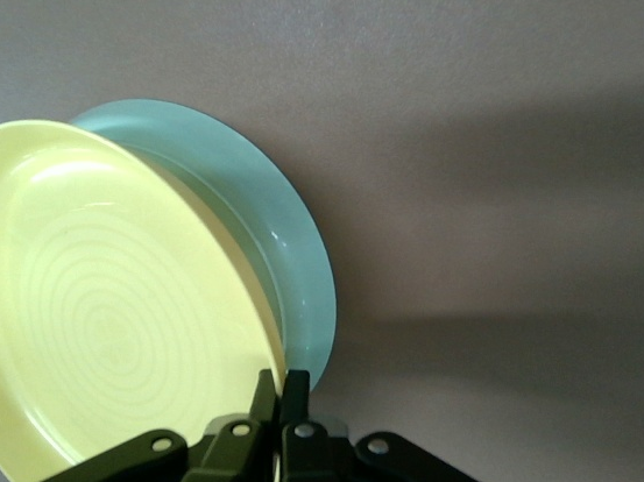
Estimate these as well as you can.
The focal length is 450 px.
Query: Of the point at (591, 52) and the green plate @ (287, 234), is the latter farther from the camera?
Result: yes
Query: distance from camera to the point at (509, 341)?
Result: 18 centimetres
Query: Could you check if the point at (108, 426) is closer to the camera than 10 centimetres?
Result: no
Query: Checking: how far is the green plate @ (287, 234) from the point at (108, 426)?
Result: 14 centimetres
